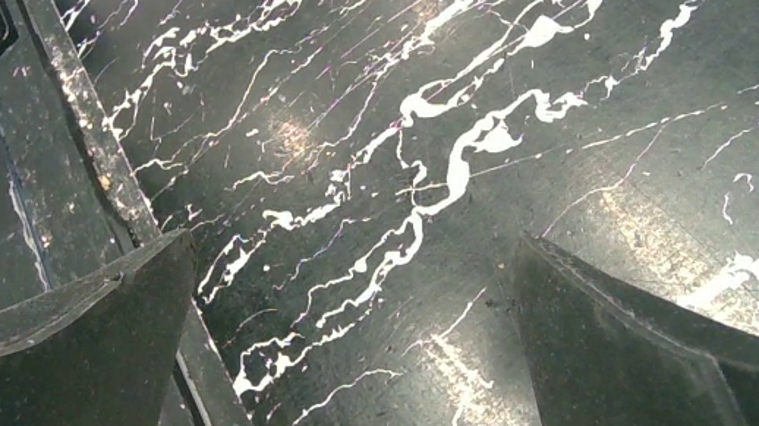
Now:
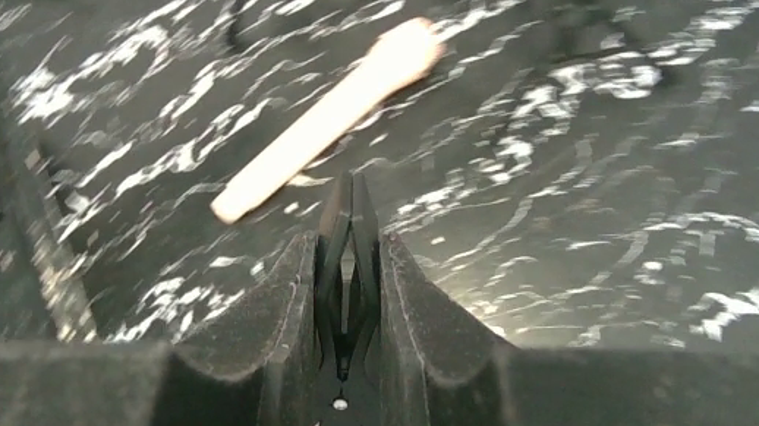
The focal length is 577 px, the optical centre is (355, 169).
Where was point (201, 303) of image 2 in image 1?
[201, 39]
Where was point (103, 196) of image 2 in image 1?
out of view
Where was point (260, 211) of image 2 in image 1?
out of view
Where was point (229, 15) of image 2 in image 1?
out of view
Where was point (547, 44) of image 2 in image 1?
out of view
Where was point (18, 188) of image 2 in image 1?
[28, 1]
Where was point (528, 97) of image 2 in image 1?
out of view
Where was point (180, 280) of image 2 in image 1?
[178, 24]
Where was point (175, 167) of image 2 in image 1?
out of view
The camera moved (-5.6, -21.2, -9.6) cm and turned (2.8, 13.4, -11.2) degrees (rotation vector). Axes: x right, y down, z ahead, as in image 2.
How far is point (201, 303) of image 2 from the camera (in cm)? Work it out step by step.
Same point in image 1: (201, 39)
Lens distortion: small
Corrected for the turn = (201, 39) rotated by (-2.8, -13.4, 11.2) degrees = (77, 15)
Disparity in y = 15 − 303 = -288 px
Pixels from centre = 15 − 169 = -154 px
Depth = (focal length × move down − pixels from centre × move ahead) / disparity = (577 × (-21.2) − (-154) × (-9.6)) / (-288) = (-12232.4 − 1478.4) / (-288) = -13710.8 / (-288) = 47.6 cm
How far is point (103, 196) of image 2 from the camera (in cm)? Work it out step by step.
Same point in image 1: out of view, so can't triangulate
Estimated depth ≈ 52.3 cm
